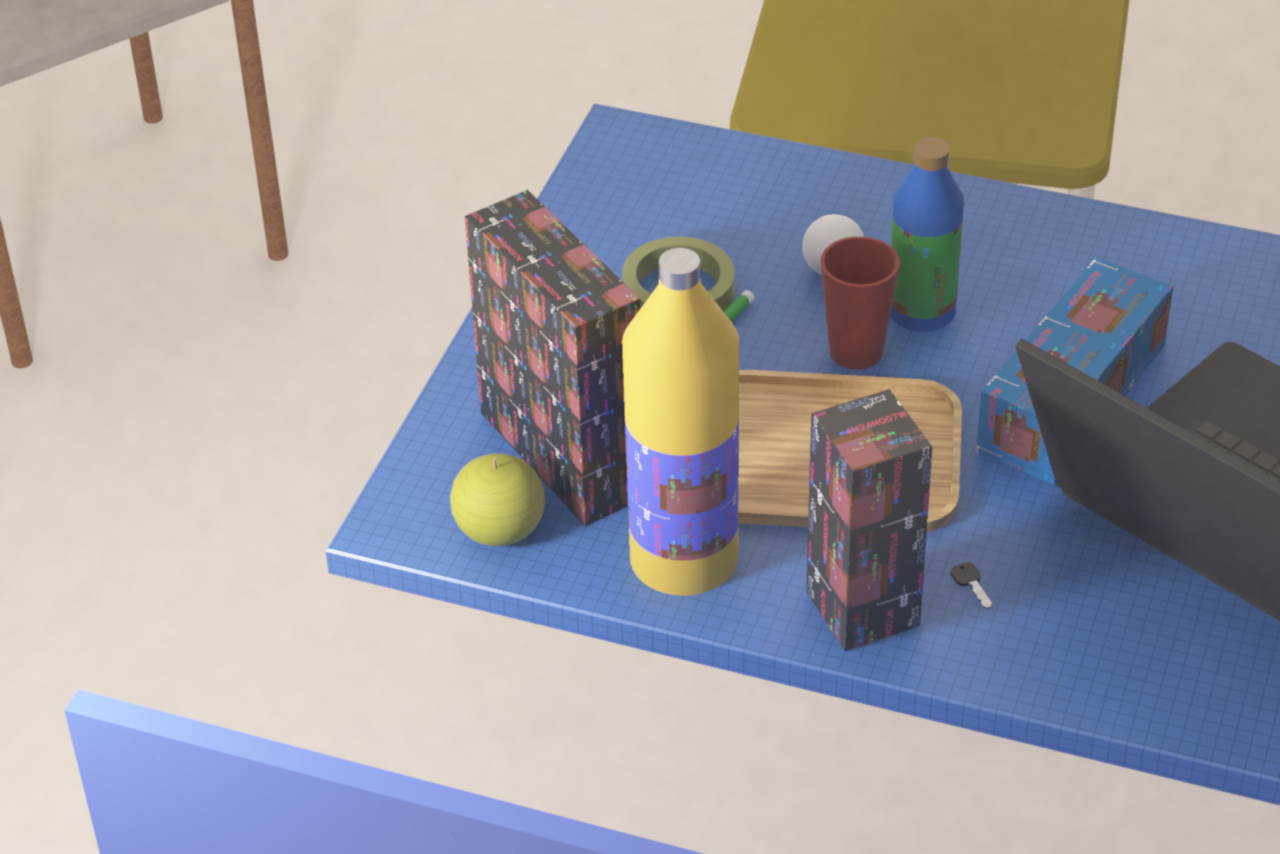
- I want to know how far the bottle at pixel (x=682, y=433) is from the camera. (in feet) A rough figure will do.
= 7
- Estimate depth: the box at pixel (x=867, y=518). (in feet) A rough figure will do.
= 7
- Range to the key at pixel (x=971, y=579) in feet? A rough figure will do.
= 7
